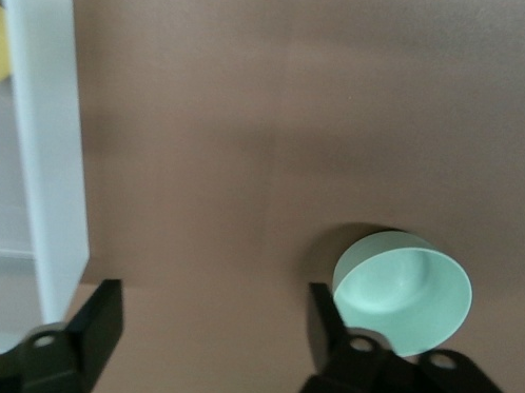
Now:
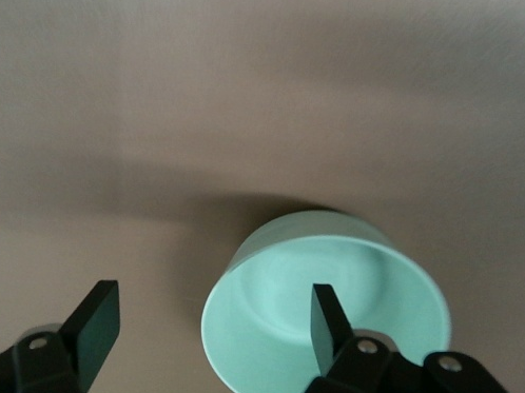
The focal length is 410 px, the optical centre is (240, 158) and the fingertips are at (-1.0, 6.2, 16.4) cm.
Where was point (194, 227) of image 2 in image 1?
[307, 254]
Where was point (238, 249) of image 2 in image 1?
[335, 268]
